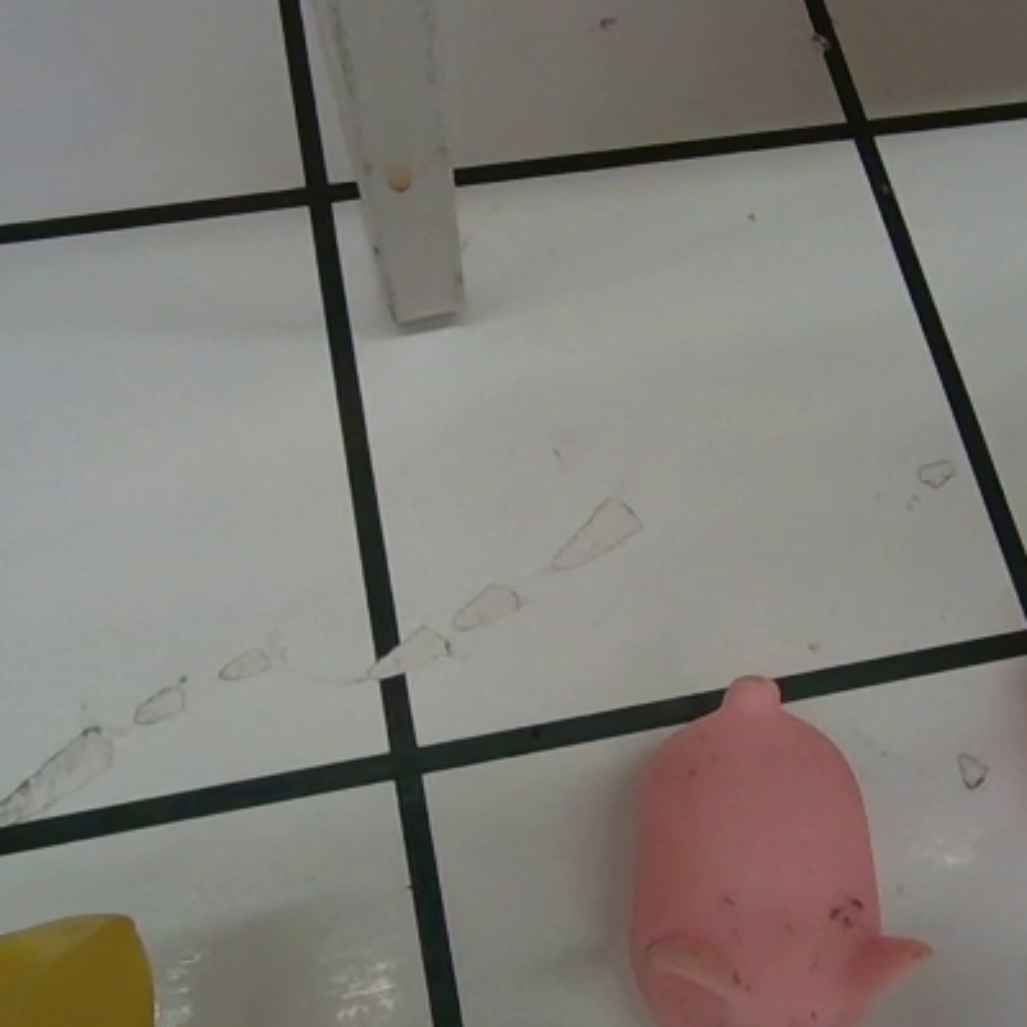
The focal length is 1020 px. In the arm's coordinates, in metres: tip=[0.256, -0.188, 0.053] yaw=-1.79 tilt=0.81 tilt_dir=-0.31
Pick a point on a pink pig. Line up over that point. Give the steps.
Pink pig: pixel (750, 889)
Where the gripper would land: (556, 967)
Offset right in the image ≈ 0.021 m
Offset up in the image ≈ 0.009 m
Image right, in the arm's axes = (cos(yaw), sin(yaw)) = (cos(-1.79), sin(-1.79)) = (-0.217, -0.976)
Image up, in the arm's axes = (-sin(yaw), cos(yaw)) = (0.976, -0.217)
Move = offset right * image right + offset up * image up = 0.021 * (-0.217, -0.976) + 0.009 * (0.976, -0.217) = (0.004, -0.022) m
Target = tip + move = (0.256, -0.188) + (0.004, -0.022) = (0.260, -0.210) m
Length of the move = sqrt(0.004^2 + (-0.022)^2) = 0.022 m
Lined up to begin with (within 0.02 m)? 0.022 >= 0.02, so no
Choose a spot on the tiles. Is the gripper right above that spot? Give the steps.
Tiles: pixel (73, 571)
Where the gripper would land: (556, 967)
Offset right in the image ≈ -0.074 m
Offset up in the image ≈ 0.055 m
Image right, in the arm's axes = (cos(yaw), sin(yaw)) = (cos(-1.79), sin(-1.79)) = (-0.217, -0.976)
Image up, in the arm's axes = (-sin(yaw), cos(yaw)) = (0.976, -0.217)
Move = offset right * image right + offset up * image up = -0.074 * (-0.217, -0.976) + 0.055 * (0.976, -0.217) = (0.070, 0.060) m
Target = tip + move = (0.256, -0.188) + (0.070, 0.060) = (0.326, -0.128) m
Length of the move = sqrt(0.070^2 + 0.060^2) = 0.092 m
Lined up (within 0.02 m)? 0.092 >= 0.02, so no
